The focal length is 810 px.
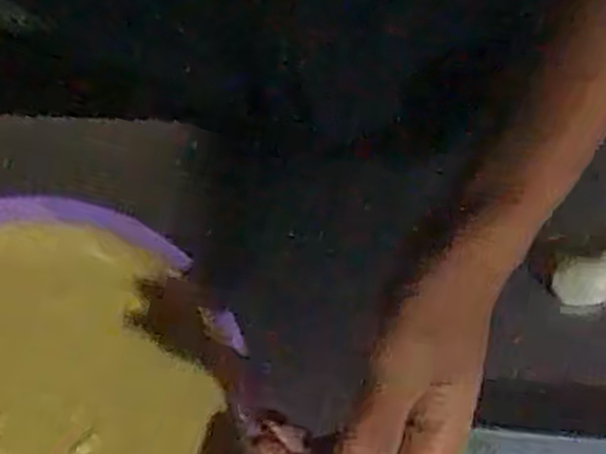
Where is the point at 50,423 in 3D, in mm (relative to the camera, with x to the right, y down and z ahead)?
(-137, 107, 467)

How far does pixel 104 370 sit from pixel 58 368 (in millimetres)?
27

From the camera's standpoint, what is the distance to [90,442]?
458 mm

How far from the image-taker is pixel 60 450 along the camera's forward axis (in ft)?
1.51

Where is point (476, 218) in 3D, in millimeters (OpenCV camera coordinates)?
(76, -4, 347)

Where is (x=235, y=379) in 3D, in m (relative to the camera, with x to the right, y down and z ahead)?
(-0.035, 0.081, 0.443)

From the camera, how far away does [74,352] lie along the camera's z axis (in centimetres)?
47.8

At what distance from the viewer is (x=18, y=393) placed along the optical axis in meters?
0.48

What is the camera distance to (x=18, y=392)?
1.563ft

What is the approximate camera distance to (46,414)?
18.47 inches

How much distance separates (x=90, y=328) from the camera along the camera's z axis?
481 mm

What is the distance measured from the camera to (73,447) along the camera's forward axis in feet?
1.50

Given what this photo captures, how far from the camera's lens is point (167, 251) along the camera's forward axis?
0.45 metres
